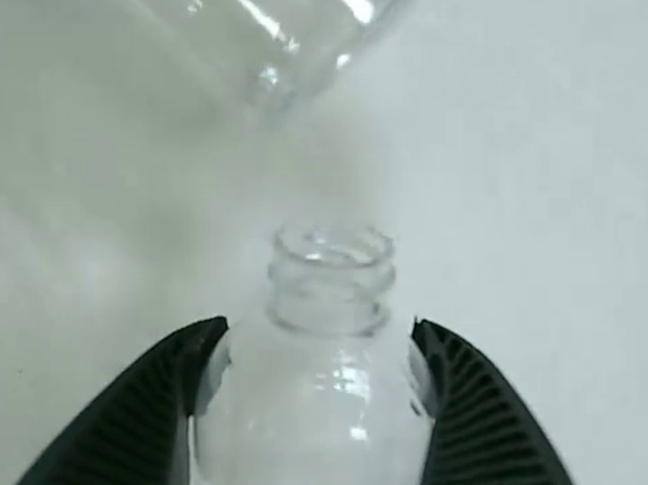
Is the separation between point (423, 26) and the camera under 0.06 metres? Return a boolean. Answer: False
dist point (534, 62) to point (502, 156)? A rough figure will do. Reply in plain English. Answer: My estimate is 0.02 metres.
Depth estimate for point (618, 179), please. A rough figure will do. Reply in plain English. Answer: 0.14 metres or so.
Is point (396, 188) further back in the scene than point (609, 380)? Return a boolean. Answer: False
Please tell me the depth of point (608, 255) as seen from the camera. A rough figure will do. Reply in plain English. Answer: Point (608, 255) sits about 0.14 metres away.
i need the depth for point (502, 156)
A rough figure will do. Reply in plain English. Answer: Around 0.13 metres.
Using depth, how far is point (423, 26) from point (396, 188)? A rough figure will do. Reply in plain English. Answer: They're about 0.03 metres apart.
